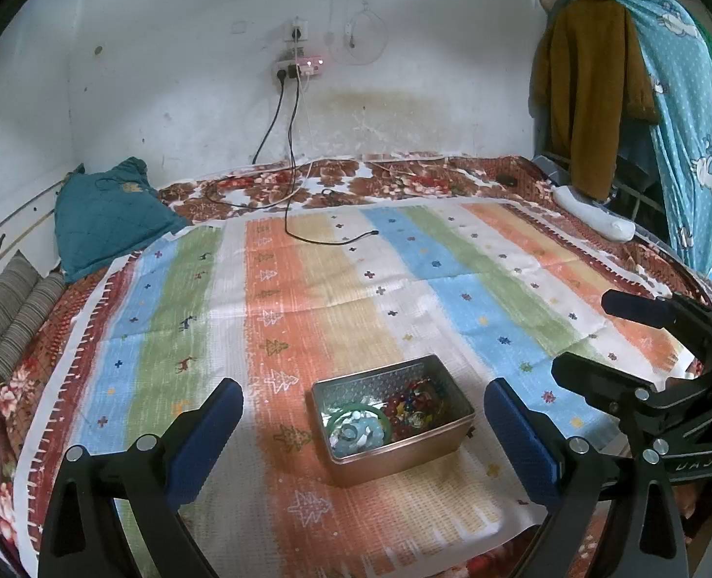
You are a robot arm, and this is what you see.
rectangular metal tin (x, y) - <443, 444>
striped bedspread in view - yes
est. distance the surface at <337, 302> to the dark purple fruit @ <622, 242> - no dark purple fruit in this image
